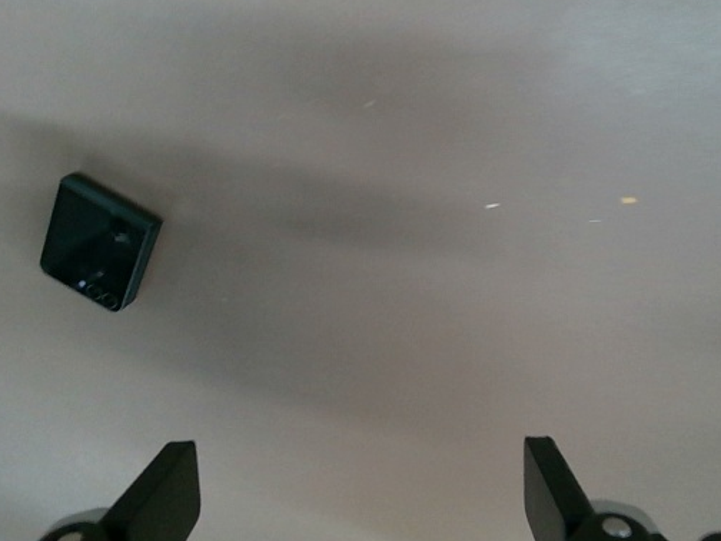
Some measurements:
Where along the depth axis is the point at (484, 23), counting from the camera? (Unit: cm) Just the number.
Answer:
30.5
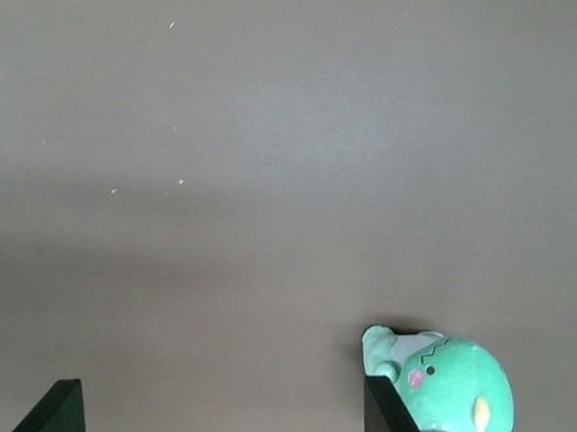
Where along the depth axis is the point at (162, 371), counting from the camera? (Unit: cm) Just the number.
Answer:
58.8
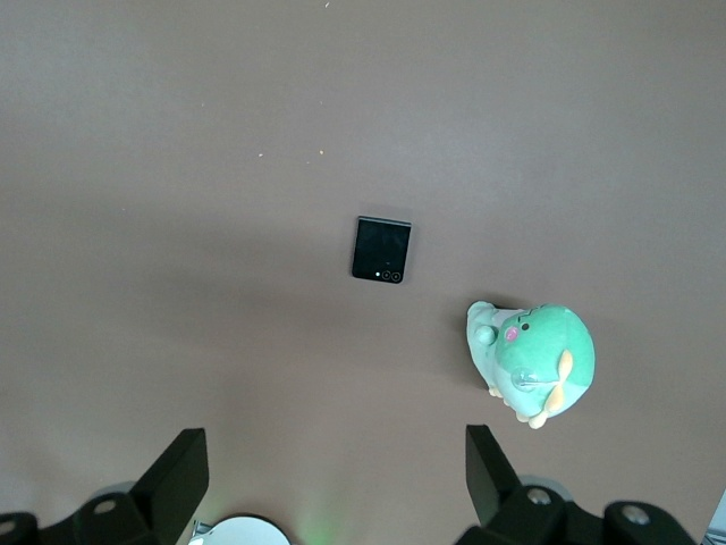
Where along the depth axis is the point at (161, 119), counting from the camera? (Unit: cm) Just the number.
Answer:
58.0
